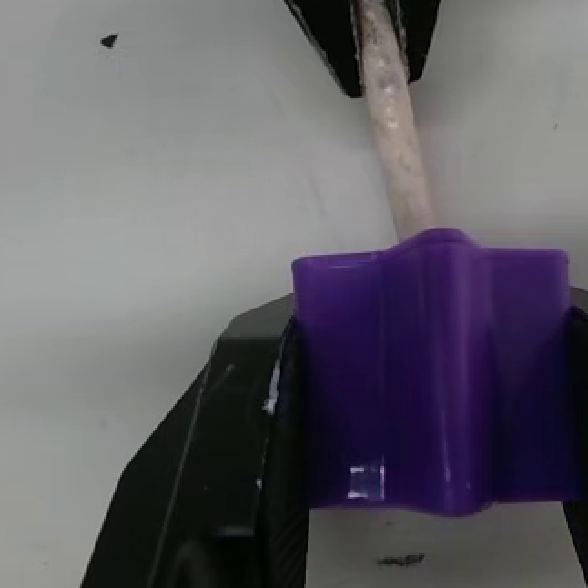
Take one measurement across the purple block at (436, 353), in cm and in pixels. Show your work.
True size ≈ 3.0 cm
Edges: (430, 230), (444, 516)
Apparent size = √((444 - 430)² + (516 - 230)²) = 286 px
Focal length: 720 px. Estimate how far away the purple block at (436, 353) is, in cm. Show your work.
Distance = focal length · true size / apparent size = 720 · 3.0 / 286 = 7.6 cm
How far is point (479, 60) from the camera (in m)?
0.106
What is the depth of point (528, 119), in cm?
10.5
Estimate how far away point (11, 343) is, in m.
0.100
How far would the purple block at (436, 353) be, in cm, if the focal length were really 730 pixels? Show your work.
Distance = focal length · true size / apparent size = 730 · 3.0 / 286 = 7.7 cm
